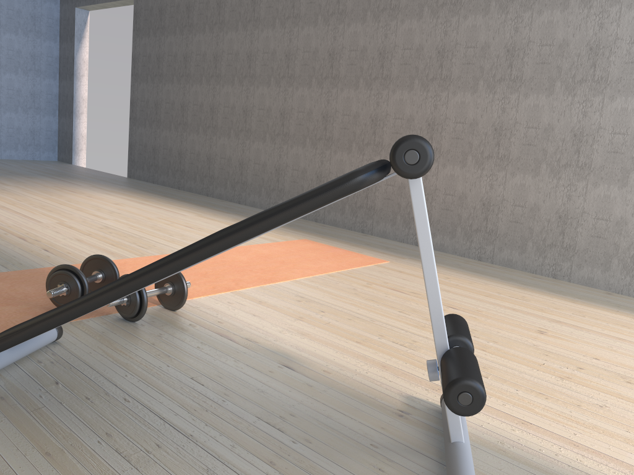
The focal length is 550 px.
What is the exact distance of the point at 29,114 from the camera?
24.5 ft

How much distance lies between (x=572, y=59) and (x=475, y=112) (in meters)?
0.66

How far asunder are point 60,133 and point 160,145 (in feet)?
8.11

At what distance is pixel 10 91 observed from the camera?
7.22 m

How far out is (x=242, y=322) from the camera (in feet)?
6.89

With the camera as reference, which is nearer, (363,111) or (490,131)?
(490,131)

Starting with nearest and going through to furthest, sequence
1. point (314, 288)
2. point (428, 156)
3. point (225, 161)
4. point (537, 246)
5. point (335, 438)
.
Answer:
point (428, 156), point (335, 438), point (314, 288), point (537, 246), point (225, 161)

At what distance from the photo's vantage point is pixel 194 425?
1.35 meters

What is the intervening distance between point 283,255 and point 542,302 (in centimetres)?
147

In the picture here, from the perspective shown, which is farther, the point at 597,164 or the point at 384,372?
the point at 597,164

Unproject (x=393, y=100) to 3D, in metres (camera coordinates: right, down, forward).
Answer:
(0.57, -1.03, 4.12)

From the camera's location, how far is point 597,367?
6.61ft

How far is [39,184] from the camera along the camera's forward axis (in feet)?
17.3

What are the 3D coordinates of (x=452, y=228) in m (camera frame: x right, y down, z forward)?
(0.95, -0.06, 3.87)

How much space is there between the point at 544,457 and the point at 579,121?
8.17 ft

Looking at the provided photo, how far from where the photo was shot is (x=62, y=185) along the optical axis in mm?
5393

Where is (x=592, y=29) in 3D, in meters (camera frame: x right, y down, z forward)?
(1.61, -1.21, 3.20)

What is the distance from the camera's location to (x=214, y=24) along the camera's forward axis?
540cm

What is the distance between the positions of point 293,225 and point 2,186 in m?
2.69

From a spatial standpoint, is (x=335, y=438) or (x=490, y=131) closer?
(x=335, y=438)

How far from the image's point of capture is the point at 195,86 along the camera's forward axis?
5.66 meters

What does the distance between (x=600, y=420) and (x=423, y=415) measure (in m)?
0.54

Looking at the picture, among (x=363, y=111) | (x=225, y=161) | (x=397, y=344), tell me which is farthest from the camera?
(x=225, y=161)
